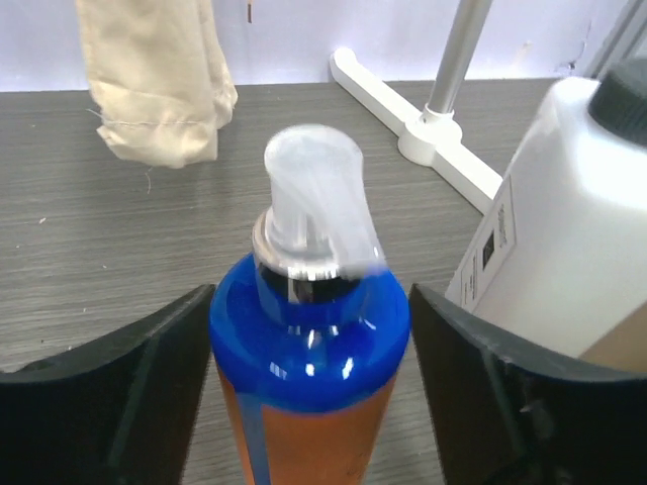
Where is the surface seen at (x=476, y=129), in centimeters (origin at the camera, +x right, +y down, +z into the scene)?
(17.4, -12.8, 43.3)

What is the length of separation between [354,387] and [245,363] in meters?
0.03

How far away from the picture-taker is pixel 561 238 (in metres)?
0.13

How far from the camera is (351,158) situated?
9.6 cm

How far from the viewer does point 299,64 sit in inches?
18.44

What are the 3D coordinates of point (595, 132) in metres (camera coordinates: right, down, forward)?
(0.087, -0.036, 0.123)

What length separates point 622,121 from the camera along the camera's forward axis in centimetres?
12.0

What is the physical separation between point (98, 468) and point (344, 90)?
46.4cm

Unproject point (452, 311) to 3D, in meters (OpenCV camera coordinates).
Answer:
(0.039, 0.019, 0.114)

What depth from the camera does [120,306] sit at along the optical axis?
0.847 ft

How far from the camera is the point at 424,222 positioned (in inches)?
12.92

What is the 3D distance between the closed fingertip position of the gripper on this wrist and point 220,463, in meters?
0.12

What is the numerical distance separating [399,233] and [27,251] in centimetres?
27.8

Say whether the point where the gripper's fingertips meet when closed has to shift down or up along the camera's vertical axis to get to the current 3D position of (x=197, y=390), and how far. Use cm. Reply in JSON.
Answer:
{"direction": "down", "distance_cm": 3.0}

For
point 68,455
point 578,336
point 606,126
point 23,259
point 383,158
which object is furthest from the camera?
point 383,158

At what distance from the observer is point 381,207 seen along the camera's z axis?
0.34m

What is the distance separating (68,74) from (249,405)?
1.600 feet

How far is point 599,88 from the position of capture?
12.6 centimetres

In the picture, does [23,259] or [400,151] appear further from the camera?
[400,151]

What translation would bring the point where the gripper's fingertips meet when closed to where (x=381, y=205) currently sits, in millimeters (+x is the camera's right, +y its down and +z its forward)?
(56, -53, 189)

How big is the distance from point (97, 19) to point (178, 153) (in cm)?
8.1

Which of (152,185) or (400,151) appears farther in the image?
(400,151)

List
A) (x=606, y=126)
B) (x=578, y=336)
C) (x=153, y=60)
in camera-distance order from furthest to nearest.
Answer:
1. (x=153, y=60)
2. (x=578, y=336)
3. (x=606, y=126)

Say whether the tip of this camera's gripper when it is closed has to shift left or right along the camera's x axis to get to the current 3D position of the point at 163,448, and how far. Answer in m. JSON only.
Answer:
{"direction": "left", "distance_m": 0.038}

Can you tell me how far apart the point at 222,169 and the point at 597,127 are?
29.4cm

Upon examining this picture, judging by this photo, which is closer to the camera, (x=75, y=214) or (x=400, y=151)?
(x=75, y=214)

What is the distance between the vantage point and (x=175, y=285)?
272 mm
